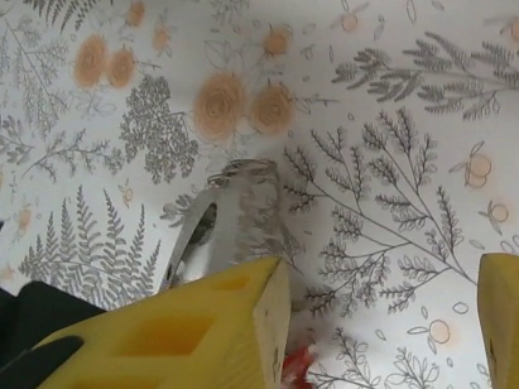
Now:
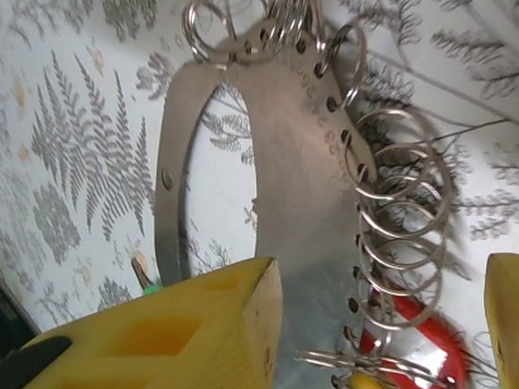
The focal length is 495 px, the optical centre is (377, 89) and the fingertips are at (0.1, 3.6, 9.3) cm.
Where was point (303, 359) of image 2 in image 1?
out of view
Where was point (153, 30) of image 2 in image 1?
[187, 179]
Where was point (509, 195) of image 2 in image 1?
[409, 284]
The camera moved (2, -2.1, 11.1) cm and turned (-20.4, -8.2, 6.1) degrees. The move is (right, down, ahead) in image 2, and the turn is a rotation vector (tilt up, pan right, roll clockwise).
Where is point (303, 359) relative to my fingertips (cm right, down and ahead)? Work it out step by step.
Same point in image 1: out of view, so can't triangulate
Depth ≈ 15.0 cm
Right of the camera = (x - centre x) * depth / focal length = (303 - 377) * 15.0 / 495 = -2.2 cm
Down from the camera = (y - centre y) * depth / focal length = (359 - 89) * 15.0 / 495 = 8.2 cm
Offset = (right, down, depth) - fingertips = (-2.2, 8.2, 15.0) - (0.1, 3.6, 9.3) = (-2.3, 4.6, 5.7) cm
Between the fingers? no
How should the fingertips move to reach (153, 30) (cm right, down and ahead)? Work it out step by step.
Same point in image 1: (187, 179)
Lens distortion: small
Without the rotation = (187, 179) rotated by (20.4, 8.2, -6.1) degrees = (267, 16)
Disparity in x = 267 - 153 = 114 px
Pixels from centre = 267 - 377 = -110 px
Depth = (focal length * move right - pixels from centre * move ahead) / disparity = (495 * 2 - (-110) * 11.1) / 114 = (990 - (-1221)) / 114 = 2211 / 114 = 19.4 cm
Right of the camera = (x - centre x) * depth / focal length = (153 - 377) * 19.4 / 495 = -8.8 cm
Down from the camera = (y - centre y) * depth / focal length = (30 - 89) * 19.4 / 495 = -2.3 cm
Offset = (right, down, depth) - fingertips = (-8.8, -2.3, 19.4) - (0.1, 3.6, 9.3) = (-8.9, -5.9, 10.1) cm
Between the fingers? no
